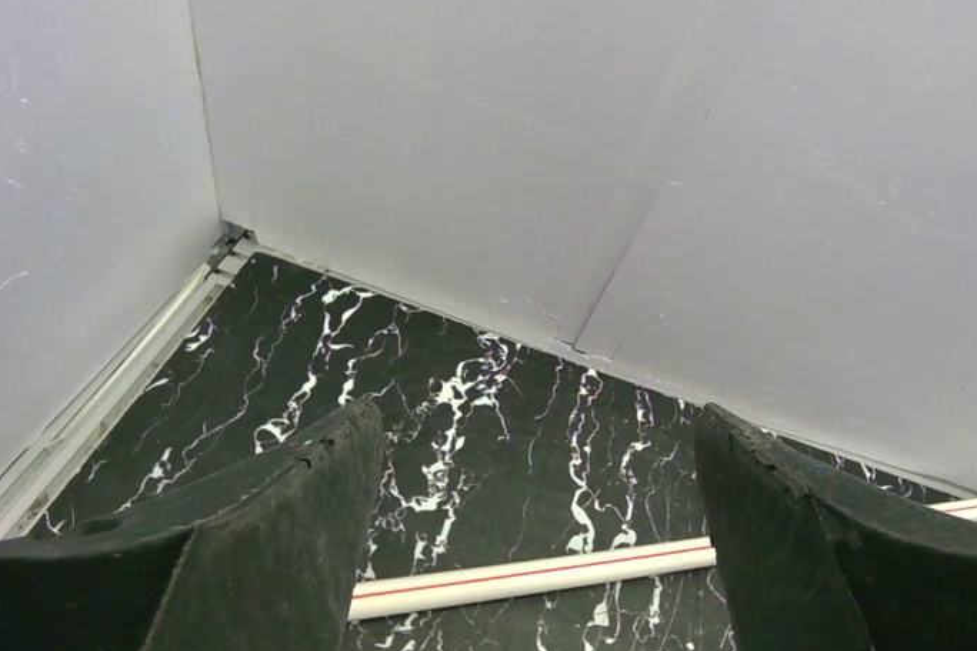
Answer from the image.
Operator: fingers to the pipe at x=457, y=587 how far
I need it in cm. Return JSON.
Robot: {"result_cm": 35.6}
